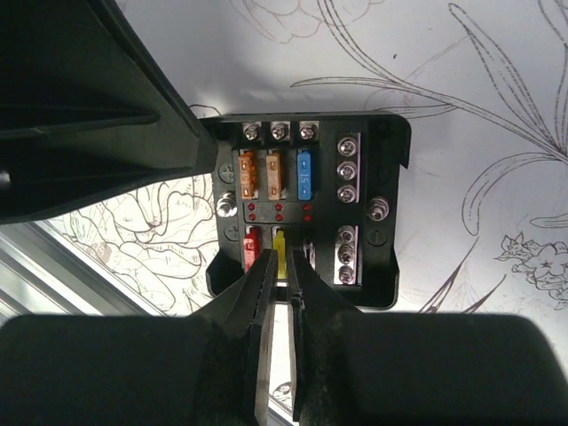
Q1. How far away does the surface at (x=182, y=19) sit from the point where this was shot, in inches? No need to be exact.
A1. 6in.

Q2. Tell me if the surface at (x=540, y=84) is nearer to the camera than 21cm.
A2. Yes.

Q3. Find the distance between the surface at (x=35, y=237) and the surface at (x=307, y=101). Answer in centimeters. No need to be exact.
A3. 19cm.

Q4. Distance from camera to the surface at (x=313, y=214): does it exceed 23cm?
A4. No.

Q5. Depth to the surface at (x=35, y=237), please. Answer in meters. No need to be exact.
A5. 0.22m.

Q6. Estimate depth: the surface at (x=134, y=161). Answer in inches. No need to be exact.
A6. 5in.

